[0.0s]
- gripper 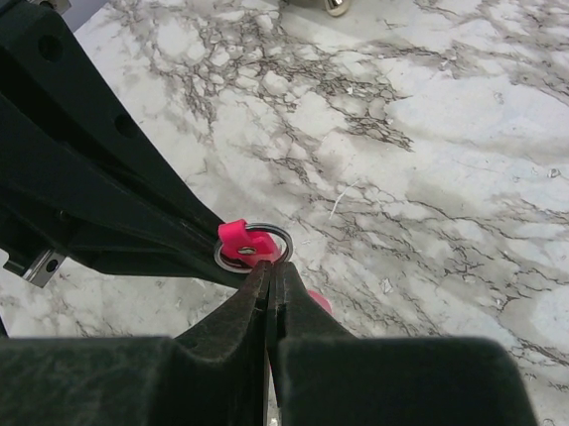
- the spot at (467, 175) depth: 11.7 inches
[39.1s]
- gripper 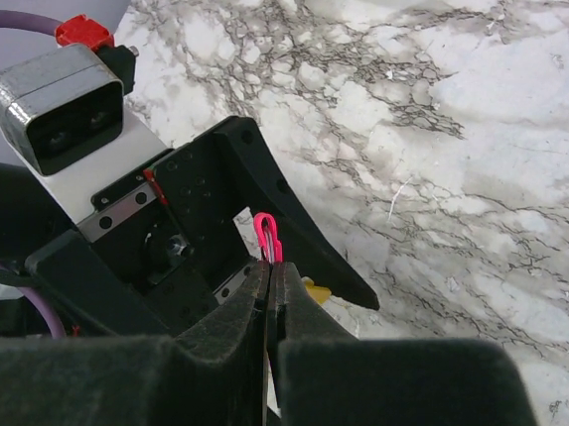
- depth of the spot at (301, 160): 15.2 inches
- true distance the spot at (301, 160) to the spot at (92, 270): 10.2 inches
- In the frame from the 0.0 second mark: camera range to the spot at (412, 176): 12.3 inches
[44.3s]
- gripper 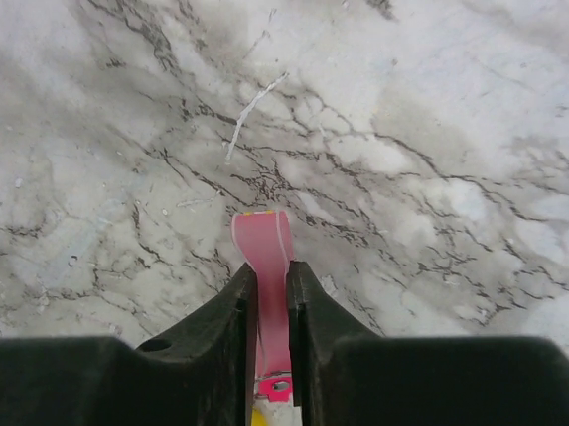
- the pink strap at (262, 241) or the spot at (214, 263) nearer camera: The pink strap at (262, 241)
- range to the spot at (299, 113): 6.4 inches
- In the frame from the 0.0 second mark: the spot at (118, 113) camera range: 5.5 inches
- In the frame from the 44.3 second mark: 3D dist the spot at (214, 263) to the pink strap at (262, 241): 2.3 inches
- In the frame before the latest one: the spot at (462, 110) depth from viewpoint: 12.3 inches
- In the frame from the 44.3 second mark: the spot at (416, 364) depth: 1.3 inches
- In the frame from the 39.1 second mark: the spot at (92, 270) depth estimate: 6.2 inches
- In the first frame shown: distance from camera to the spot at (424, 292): 10.6 inches
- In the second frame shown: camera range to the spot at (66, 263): 5.9 inches
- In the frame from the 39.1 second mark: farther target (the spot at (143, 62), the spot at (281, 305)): The spot at (143, 62)
